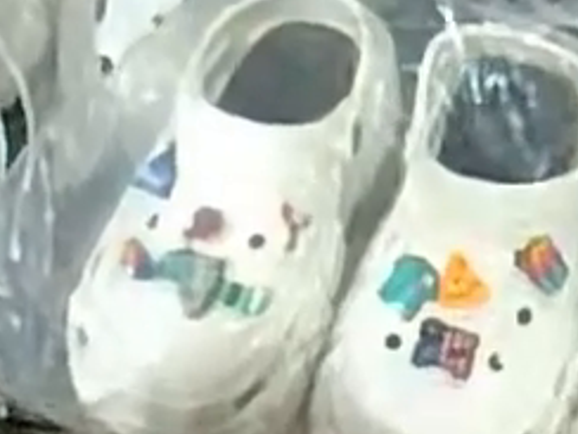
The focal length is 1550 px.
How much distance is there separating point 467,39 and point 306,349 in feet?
0.538

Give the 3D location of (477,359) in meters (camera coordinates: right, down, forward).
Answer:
(0.079, 0.060, 0.650)

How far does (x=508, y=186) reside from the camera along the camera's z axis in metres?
0.660

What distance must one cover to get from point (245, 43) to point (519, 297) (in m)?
0.194

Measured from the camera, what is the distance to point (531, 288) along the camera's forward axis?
2.181ft

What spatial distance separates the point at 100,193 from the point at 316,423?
5.87 inches

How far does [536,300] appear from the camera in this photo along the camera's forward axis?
2.183 feet

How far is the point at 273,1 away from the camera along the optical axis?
754 mm

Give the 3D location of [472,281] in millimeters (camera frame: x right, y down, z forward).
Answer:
(78, 27, 656)

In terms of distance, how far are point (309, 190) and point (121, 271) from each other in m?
0.090

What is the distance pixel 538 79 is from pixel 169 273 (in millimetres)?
191

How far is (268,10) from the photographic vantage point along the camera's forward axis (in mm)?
757

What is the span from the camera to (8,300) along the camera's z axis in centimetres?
66.6

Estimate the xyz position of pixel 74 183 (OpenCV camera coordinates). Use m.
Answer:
(-0.098, -0.015, 0.730)

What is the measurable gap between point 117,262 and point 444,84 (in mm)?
163

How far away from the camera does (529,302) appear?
66.4cm

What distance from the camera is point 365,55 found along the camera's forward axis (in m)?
0.703

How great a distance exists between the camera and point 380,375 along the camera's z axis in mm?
659
